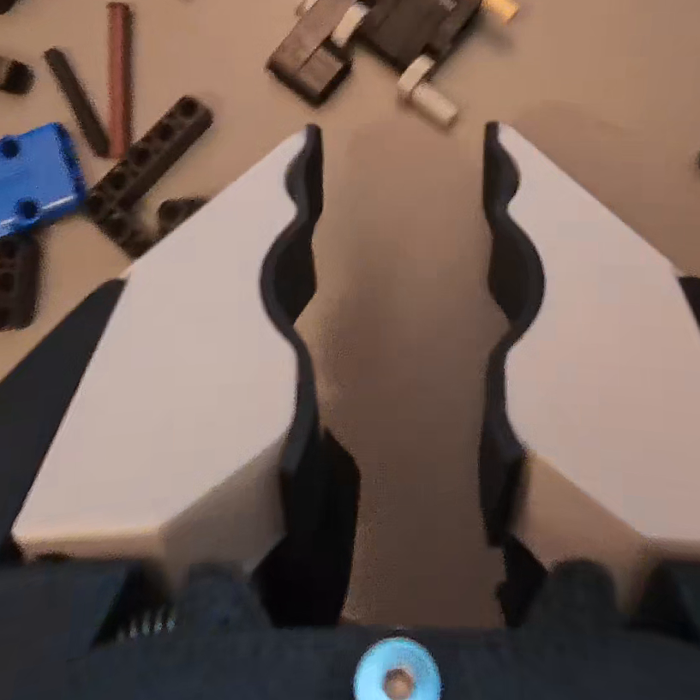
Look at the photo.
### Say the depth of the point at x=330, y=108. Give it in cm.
16.6 cm

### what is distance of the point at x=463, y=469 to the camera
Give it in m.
0.171 m

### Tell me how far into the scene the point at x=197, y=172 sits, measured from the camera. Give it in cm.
17.2 cm

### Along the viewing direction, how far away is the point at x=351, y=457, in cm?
17.4 cm

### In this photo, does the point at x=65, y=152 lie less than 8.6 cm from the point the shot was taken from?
no

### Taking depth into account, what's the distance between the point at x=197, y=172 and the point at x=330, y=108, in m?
0.037 m

